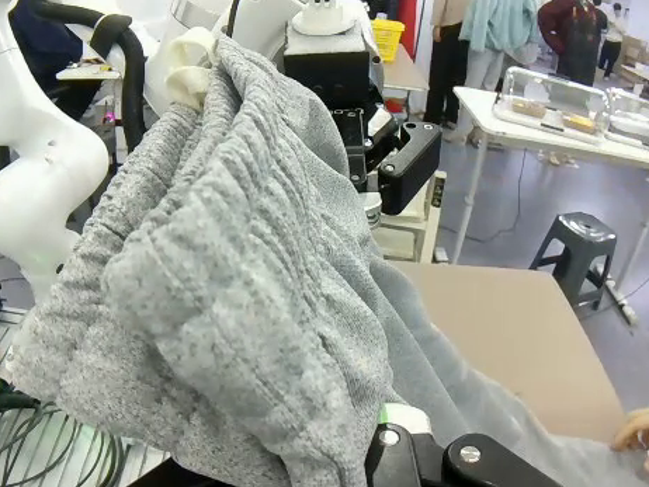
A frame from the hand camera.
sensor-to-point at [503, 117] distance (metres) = 1.81
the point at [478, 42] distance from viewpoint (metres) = 3.38
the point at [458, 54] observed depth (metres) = 3.92
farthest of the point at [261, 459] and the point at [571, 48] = point at [571, 48]
